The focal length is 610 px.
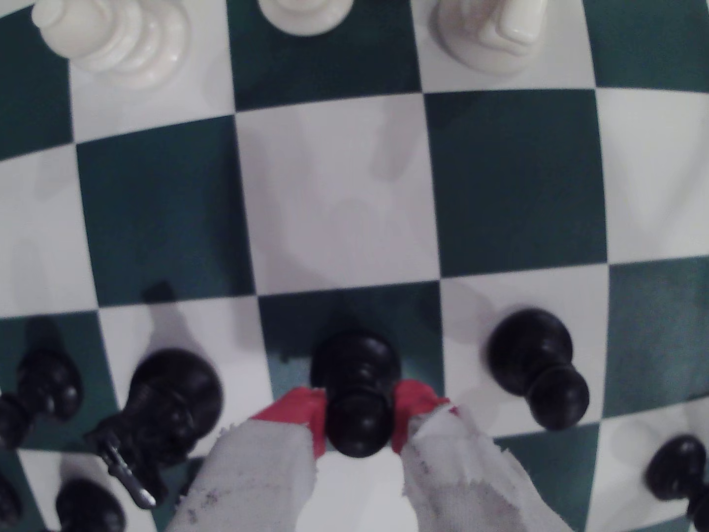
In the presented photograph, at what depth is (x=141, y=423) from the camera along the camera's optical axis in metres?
0.097

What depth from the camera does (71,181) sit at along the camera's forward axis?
0.115m

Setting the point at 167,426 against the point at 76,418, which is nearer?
the point at 167,426

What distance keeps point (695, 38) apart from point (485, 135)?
0.059 m

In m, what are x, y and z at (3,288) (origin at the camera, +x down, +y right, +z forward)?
(0.005, -0.081, 0.120)

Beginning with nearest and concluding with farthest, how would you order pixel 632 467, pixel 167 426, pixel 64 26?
1. pixel 64 26
2. pixel 167 426
3. pixel 632 467

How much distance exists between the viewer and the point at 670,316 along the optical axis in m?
0.117

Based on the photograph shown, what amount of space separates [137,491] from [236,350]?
4.0 centimetres

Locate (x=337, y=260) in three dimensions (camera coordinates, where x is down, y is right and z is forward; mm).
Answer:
(-1, -3, 117)

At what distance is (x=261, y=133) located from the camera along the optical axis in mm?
112

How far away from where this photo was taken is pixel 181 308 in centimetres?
11.9

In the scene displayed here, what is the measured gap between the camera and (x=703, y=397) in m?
0.121

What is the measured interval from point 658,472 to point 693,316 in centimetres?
3.9

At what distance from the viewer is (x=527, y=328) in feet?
0.373

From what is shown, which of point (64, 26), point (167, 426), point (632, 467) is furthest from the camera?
point (632, 467)

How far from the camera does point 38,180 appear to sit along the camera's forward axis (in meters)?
0.115

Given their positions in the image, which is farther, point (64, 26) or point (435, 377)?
point (435, 377)

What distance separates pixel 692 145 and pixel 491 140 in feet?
0.156

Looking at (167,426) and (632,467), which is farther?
(632,467)

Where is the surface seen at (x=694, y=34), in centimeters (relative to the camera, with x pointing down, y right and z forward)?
(-5.2, 7.7, 10.4)

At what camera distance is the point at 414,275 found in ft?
0.384

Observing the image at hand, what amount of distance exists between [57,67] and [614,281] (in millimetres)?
126
